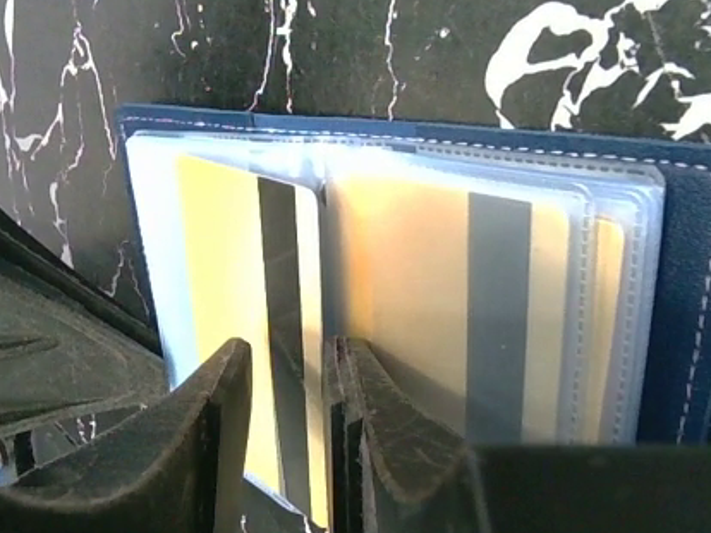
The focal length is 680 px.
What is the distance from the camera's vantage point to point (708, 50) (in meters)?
0.10

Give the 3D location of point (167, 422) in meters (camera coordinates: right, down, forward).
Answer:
(-0.026, 0.021, 0.092)

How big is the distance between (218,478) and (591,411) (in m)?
0.06

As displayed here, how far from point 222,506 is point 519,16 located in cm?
9.3

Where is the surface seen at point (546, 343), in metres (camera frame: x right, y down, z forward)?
(0.032, 0.013, 0.115)

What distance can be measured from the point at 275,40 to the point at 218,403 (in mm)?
87

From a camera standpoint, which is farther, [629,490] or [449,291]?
[449,291]

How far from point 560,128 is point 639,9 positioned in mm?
21

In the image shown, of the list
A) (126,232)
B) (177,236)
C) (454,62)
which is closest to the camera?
(454,62)

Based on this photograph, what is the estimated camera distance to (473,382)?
4.98 inches

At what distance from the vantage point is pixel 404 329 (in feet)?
0.44

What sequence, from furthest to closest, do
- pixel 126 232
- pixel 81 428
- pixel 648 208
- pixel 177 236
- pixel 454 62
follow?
pixel 81 428 → pixel 126 232 → pixel 177 236 → pixel 454 62 → pixel 648 208

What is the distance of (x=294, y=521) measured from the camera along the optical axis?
19.6 cm

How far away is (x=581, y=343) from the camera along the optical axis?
0.365ft

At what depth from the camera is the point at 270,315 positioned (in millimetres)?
158

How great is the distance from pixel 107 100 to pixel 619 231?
15.7 centimetres

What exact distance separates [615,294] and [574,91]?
0.03 meters

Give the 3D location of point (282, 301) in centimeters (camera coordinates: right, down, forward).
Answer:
(-1.7, 0.8, 15.3)

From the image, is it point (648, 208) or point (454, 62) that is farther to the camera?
point (454, 62)

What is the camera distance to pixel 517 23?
0.378 ft

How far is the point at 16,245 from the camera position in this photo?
185 mm

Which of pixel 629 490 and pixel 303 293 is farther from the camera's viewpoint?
pixel 303 293

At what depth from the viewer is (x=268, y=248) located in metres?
0.15
